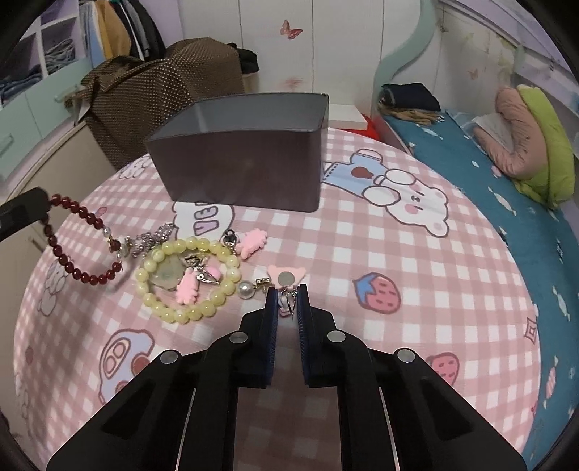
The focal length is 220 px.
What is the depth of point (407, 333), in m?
0.11
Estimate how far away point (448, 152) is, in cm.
75.1
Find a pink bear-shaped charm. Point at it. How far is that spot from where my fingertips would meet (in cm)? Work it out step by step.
Where the fingertips would meet: at (287, 303), depth ~ 12.9 cm
Pink bear-shaped charm: at (254, 241), depth ~ 15.3 cm
Forward = object depth - fingertip depth = 15.3 - 12.9 = 2.4 cm
Right of the fingertips ~ -2.3 cm
Down from the fingertips ~ -3.7 cm
Straight-line distance = sqrt(forward**2 + right**2 + down**2) = sqrt(2.4**2 + (-2.3)**2 + (-3.7)**2) = 5.0 cm
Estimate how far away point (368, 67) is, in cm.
95.7
